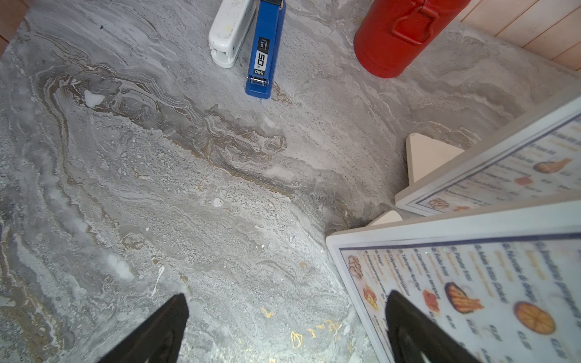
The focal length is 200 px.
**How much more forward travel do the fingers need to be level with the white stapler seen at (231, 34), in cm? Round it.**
Approximately 22 cm

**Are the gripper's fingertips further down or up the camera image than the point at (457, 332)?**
Up

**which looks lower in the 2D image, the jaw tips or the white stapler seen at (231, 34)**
The jaw tips

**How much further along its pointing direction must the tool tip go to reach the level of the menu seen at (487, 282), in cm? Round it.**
Approximately 2 cm

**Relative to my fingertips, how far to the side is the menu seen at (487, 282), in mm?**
Right: 117 mm

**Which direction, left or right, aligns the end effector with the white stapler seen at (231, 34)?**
Left

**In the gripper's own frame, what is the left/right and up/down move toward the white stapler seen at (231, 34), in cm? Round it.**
Left: 6 cm, up: 13 cm

